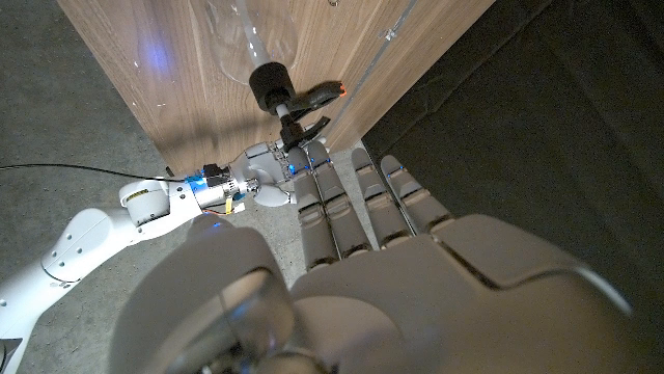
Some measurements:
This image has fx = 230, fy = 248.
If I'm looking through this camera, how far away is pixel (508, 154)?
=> 58.5 centimeters
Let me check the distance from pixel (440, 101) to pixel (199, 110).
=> 65.0 centimeters
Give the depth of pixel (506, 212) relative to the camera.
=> 63.5 centimeters
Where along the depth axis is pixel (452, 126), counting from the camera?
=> 68.9 centimeters
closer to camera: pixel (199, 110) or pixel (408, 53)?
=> Pixel (199, 110)
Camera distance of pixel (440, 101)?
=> 69.9 centimeters
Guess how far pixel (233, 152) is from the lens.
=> 63.7 centimeters
